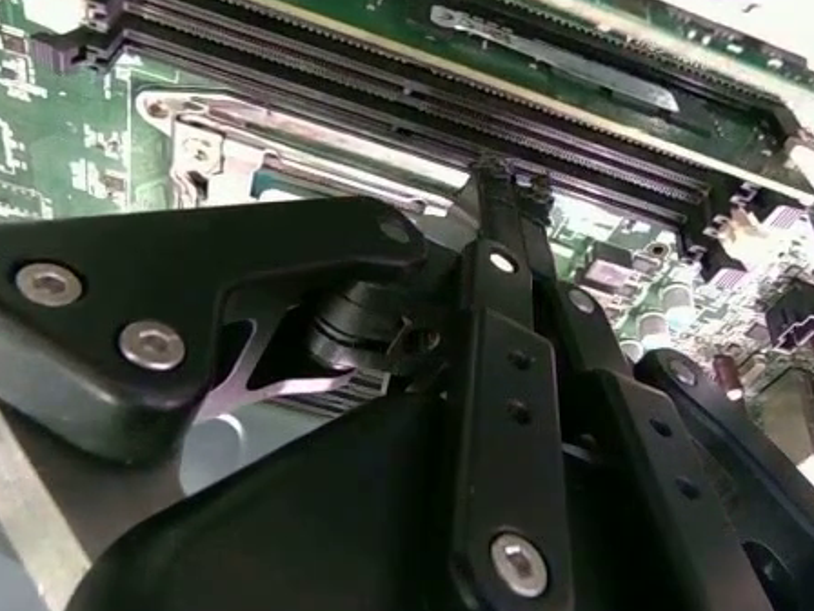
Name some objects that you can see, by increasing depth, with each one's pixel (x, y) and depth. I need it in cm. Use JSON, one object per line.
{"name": "black RAM slot", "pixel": [275, 86], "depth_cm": 15.6}
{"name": "cylindrical capacitor", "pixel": [676, 299], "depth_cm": 18.6}
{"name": "cylindrical capacitor", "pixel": [653, 328], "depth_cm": 19.4}
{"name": "cylindrical capacitor", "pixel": [725, 371], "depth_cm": 20.5}

